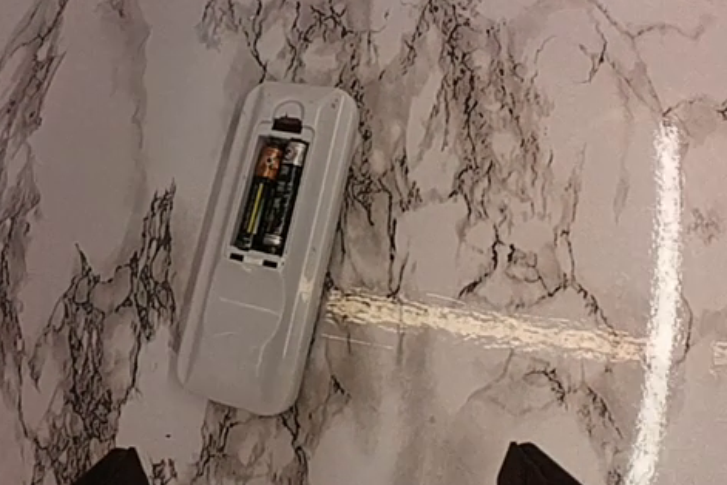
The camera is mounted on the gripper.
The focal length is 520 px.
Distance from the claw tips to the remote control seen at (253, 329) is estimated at 3.8 inches.
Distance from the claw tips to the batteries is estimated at 4.8 inches.
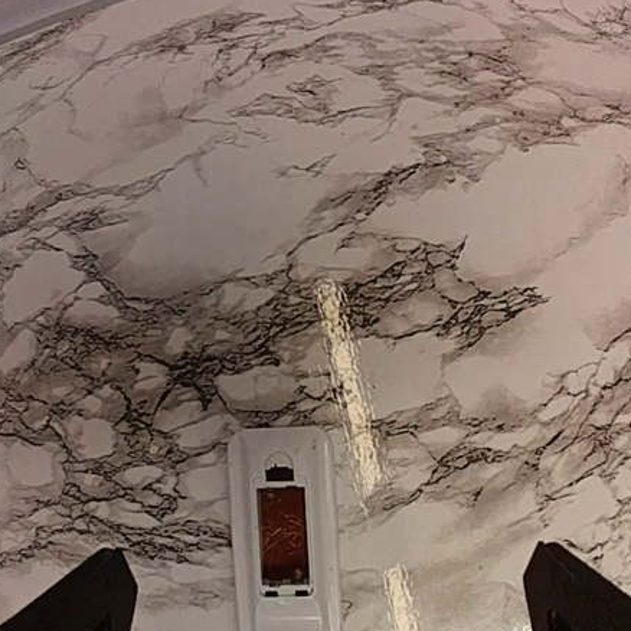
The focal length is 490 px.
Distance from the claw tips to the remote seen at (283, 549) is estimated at 4.6 inches.
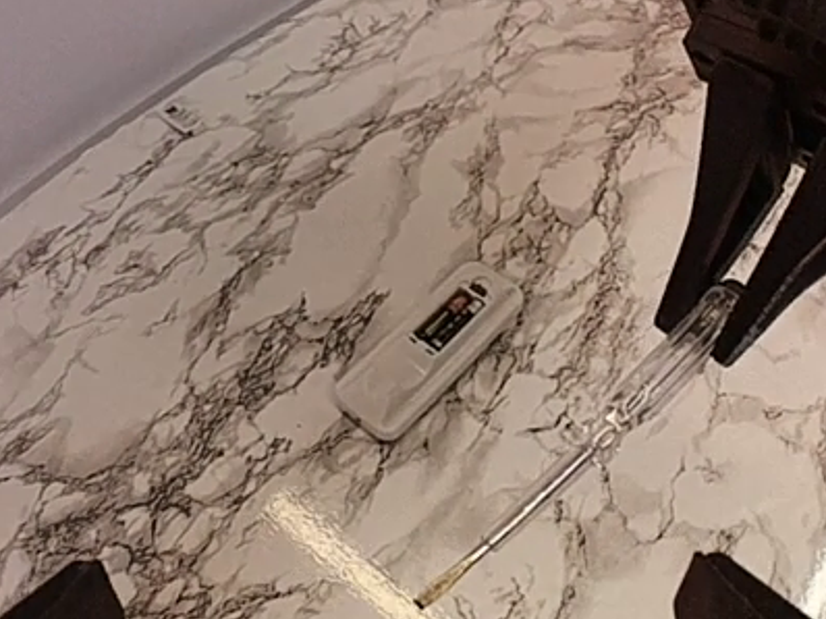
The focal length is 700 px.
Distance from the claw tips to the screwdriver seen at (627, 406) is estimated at 4.4 inches.
